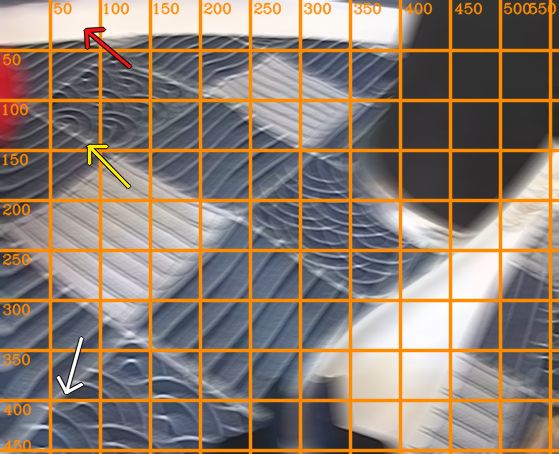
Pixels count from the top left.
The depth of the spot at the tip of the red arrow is 0.350m.
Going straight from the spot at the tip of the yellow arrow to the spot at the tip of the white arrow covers 0.138m.
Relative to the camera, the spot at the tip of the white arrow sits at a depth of 0.171m.
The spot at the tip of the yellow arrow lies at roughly 0.263m from the camera.
